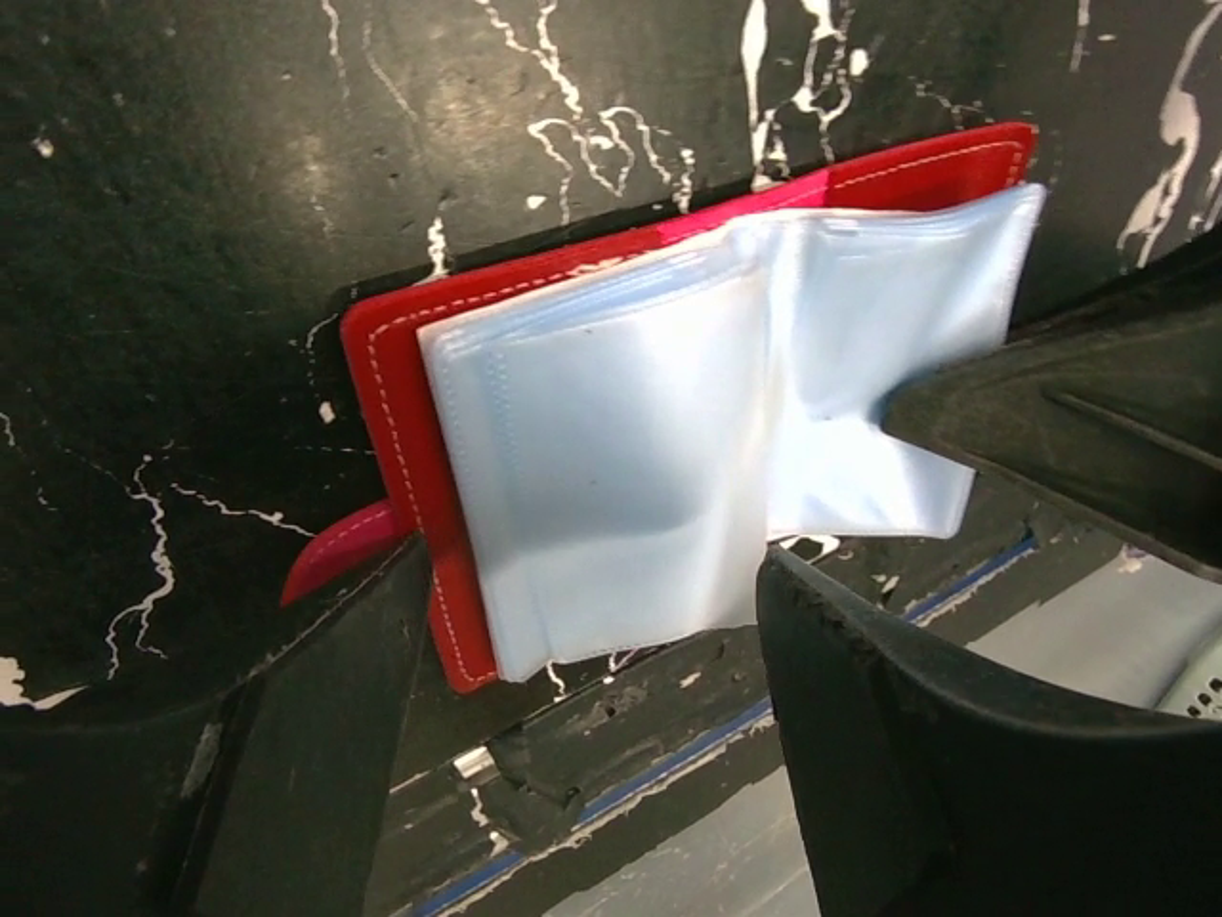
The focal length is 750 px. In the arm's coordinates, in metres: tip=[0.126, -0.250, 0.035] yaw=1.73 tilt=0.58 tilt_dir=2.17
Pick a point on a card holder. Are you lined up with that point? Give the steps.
Card holder: pixel (655, 415)
Where the gripper would land: (568, 534)
Gap right in the image ≈ 0.017 m
Gap up in the image ≈ 0.026 m
Image right, in the arm's axes = (cos(yaw), sin(yaw)) = (cos(1.73), sin(1.73)) = (-0.159, 0.987)
Image up, in the arm's axes = (-sin(yaw), cos(yaw)) = (-0.987, -0.159)
Move = gap right * image right + gap up * image up = 0.017 * (-0.159, 0.987) + 0.026 * (-0.987, -0.159) = (-0.028, 0.013) m
New position = tip + move = (0.126, -0.250) + (-0.028, 0.013) = (0.098, -0.237) m
Length of the move = sqrt((-0.028)^2 + 0.013^2) = 0.031 m
Lined up (within 0.02 m)? 0.031 >= 0.02, so no
